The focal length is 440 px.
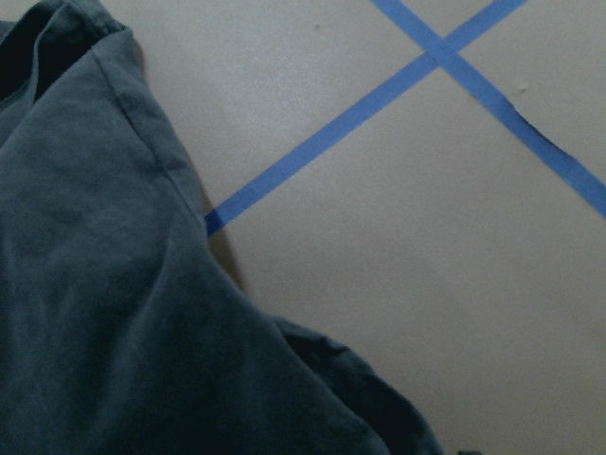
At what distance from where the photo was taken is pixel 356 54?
20.7 centimetres

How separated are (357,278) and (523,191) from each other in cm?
7.4

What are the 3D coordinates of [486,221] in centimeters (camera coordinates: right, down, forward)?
(7.2, -0.2, 17.3)

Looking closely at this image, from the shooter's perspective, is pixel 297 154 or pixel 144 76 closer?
pixel 297 154

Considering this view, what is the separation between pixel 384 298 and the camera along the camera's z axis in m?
0.171

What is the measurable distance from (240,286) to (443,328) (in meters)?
0.083

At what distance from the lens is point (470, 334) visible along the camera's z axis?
0.531 ft

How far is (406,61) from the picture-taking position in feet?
0.658

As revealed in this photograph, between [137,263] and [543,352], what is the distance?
14.6cm

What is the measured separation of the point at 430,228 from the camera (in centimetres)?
17.6

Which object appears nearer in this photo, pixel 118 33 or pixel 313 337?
pixel 313 337

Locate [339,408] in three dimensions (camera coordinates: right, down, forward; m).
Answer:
(0.012, 0.062, 0.150)

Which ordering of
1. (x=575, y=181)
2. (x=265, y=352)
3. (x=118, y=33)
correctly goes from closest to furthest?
(x=265, y=352) < (x=575, y=181) < (x=118, y=33)

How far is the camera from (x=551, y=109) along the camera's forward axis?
181 millimetres

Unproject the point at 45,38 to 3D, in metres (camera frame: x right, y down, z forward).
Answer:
(-0.123, -0.089, 0.207)

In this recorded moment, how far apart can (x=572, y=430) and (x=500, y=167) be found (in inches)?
3.88

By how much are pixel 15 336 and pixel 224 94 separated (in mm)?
136

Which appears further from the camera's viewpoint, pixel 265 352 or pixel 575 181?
pixel 575 181

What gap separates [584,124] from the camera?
177mm

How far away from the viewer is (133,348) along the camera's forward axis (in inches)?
5.60

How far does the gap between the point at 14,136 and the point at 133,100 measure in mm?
52

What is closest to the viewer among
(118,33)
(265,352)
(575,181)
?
(265,352)

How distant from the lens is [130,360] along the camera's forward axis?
0.465 ft
